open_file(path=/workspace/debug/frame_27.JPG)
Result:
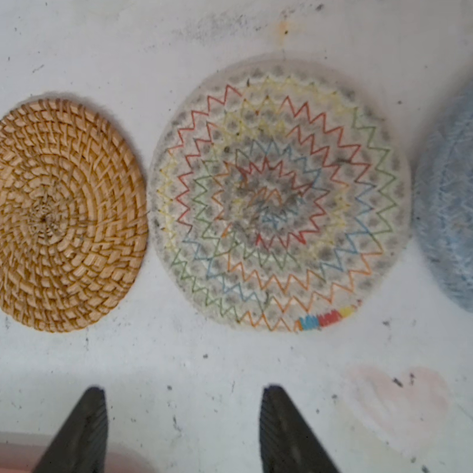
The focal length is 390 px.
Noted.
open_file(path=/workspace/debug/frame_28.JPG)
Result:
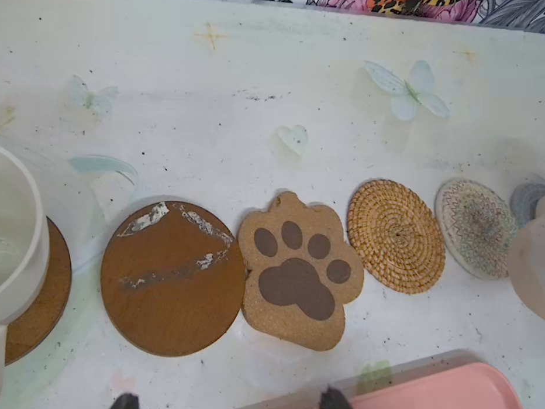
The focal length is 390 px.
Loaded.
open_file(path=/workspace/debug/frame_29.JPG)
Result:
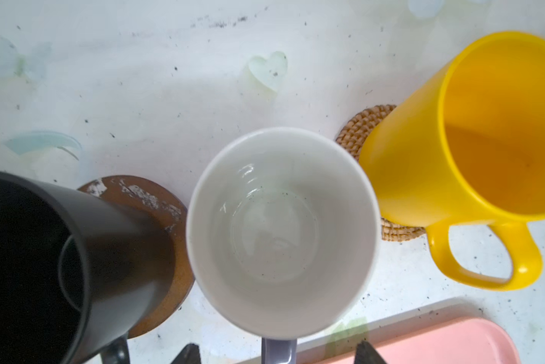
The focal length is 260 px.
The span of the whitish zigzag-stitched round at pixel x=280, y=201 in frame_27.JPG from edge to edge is 0.105 m.
